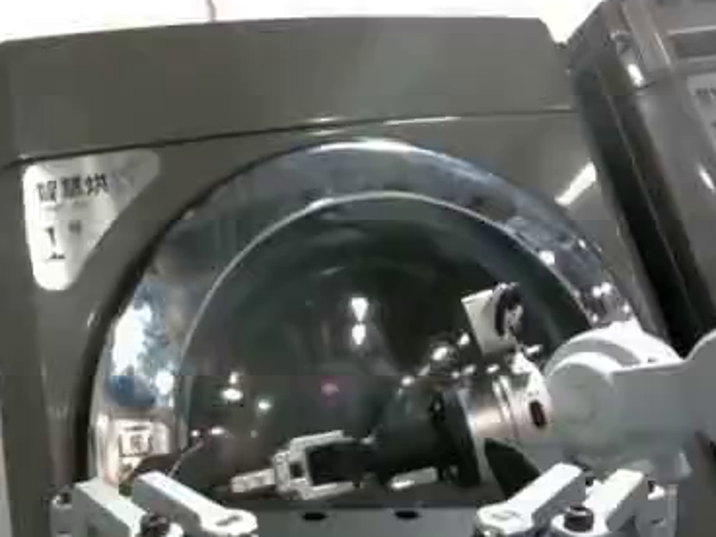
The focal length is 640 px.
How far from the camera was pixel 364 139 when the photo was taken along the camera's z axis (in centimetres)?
60.0

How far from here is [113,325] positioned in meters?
0.496

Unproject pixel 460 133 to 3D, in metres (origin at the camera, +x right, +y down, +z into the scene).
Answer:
(0.099, -0.131, 0.645)

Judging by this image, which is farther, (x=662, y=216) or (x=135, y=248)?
(x=662, y=216)

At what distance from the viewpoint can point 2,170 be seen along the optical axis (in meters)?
0.529

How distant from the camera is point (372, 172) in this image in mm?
583

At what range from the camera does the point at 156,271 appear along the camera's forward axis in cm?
51.6

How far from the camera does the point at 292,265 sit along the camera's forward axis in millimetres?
570

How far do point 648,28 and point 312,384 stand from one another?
64.3 centimetres

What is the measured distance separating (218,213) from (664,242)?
20.68 inches

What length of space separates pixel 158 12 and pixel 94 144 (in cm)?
85.6

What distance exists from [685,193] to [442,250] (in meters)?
0.354

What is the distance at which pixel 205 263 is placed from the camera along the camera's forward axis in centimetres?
52.9

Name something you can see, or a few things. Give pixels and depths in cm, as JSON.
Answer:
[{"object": "door", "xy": [341, 310], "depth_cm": 59.1}]

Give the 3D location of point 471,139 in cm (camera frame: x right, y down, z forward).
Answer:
(11.0, -12.6, 64.7)

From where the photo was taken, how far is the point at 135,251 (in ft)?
1.725
